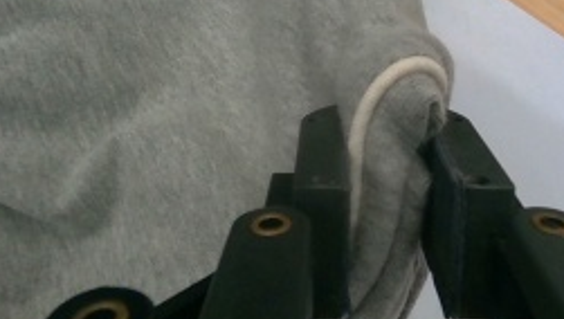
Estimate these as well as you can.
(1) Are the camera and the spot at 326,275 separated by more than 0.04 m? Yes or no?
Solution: Yes.
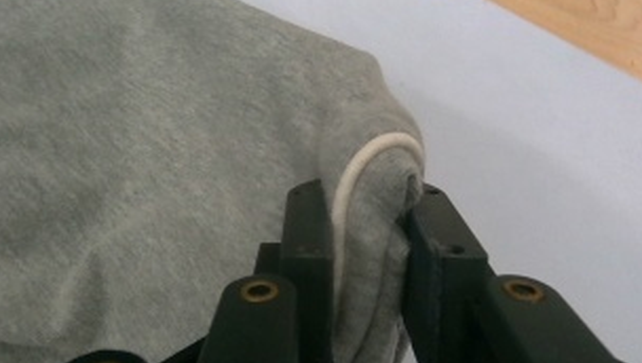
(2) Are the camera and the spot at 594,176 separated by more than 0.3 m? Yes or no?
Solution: No.
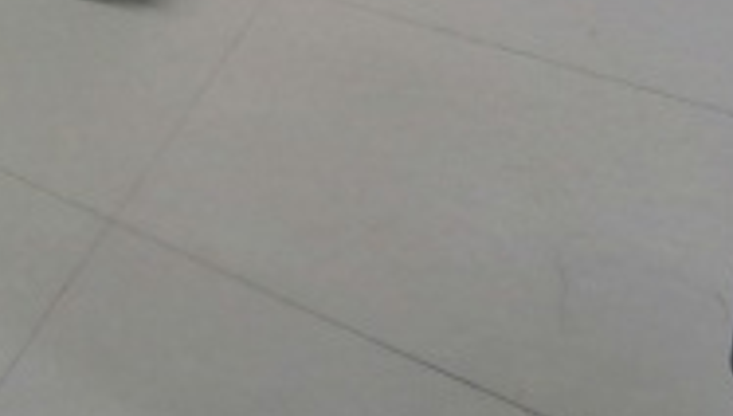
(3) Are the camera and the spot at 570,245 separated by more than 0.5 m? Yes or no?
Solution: No.
